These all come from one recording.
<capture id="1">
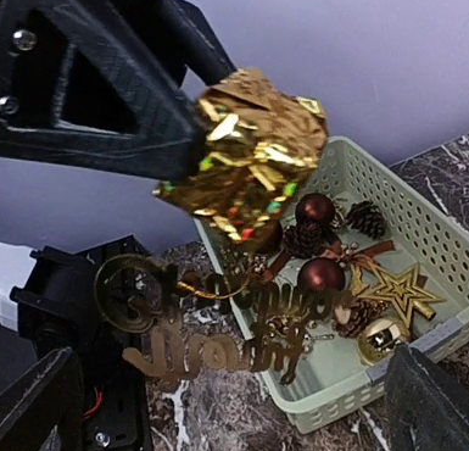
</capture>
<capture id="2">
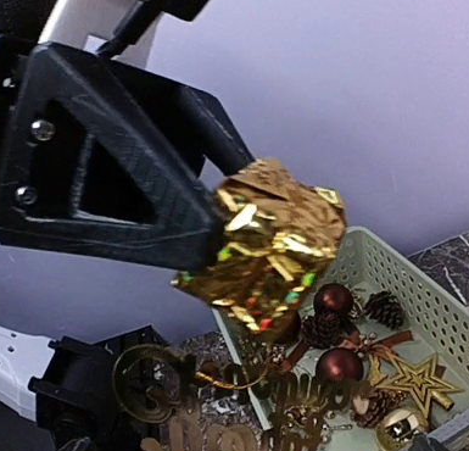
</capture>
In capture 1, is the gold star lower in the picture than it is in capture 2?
no
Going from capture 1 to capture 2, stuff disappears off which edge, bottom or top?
bottom
